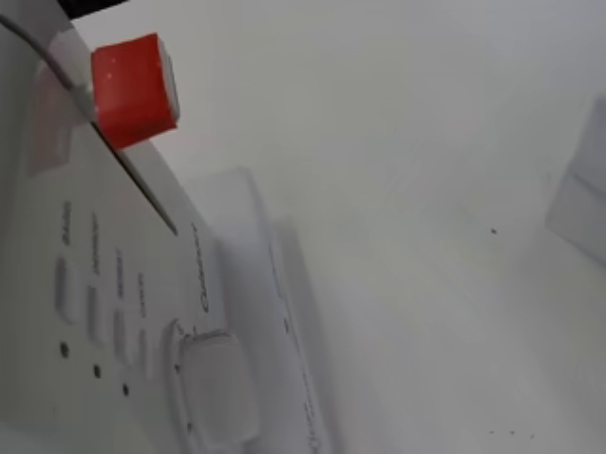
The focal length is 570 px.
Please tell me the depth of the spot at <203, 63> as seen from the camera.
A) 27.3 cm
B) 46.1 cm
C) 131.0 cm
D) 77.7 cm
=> B
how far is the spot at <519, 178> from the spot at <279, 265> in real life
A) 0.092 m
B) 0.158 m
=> B
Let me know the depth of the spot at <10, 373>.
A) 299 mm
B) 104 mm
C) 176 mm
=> B
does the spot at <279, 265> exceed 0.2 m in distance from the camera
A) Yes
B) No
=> A
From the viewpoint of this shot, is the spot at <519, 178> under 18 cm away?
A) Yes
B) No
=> B
